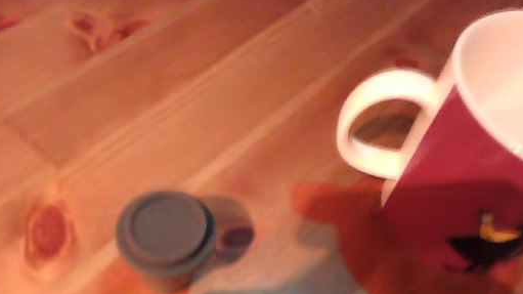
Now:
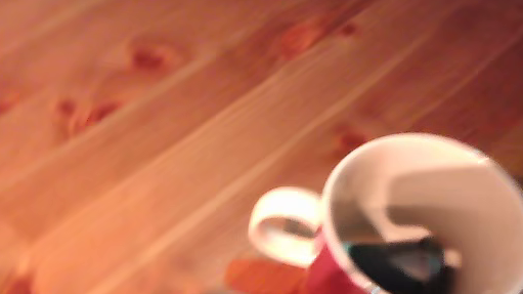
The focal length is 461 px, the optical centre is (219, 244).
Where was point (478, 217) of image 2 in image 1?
out of view
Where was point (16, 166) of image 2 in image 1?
[31, 85]
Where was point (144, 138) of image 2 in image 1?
[179, 58]
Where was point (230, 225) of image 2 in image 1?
[289, 148]
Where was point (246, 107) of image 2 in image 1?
[287, 28]
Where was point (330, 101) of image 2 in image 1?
[376, 25]
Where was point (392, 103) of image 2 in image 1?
[440, 29]
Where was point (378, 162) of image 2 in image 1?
[491, 43]
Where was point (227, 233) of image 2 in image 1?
[287, 156]
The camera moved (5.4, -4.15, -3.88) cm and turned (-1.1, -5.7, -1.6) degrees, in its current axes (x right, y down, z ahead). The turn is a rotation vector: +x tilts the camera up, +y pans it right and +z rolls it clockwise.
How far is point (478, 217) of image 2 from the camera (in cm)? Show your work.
In image 1: out of view, so can't triangulate
Depth ≈ 20.4 cm
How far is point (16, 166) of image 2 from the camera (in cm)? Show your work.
In image 1: (31, 85)
Lens distortion: small
Without the rotation = (31, 85) rotated by (1.1, 5.7, 1.6) degrees = (86, 76)
Parallax in y = 76 − 166 = -90 px
Pixels from centre = 76 − 244 = -168 px
Depth = (focal length × move down − pixels from centre × move ahead) / parallax = (461 × (-4.15) − (-168) × (-3.88)) / (-90) = (-1913.15 − 651.84) / (-90) = -2564.99 / (-90) = 28.5 cm
